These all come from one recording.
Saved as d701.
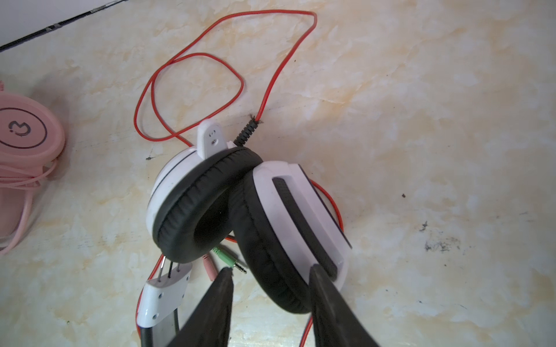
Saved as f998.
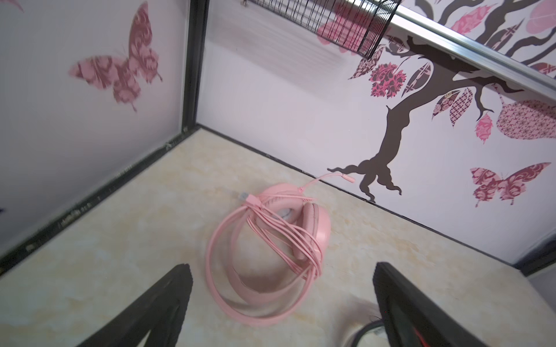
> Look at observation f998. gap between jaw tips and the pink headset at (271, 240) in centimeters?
My estimate: 29.9 centimeters.
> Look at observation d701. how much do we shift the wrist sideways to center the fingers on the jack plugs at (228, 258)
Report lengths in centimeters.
4.0 centimeters left.
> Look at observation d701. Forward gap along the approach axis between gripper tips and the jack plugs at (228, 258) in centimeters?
Around 7.8 centimeters forward.
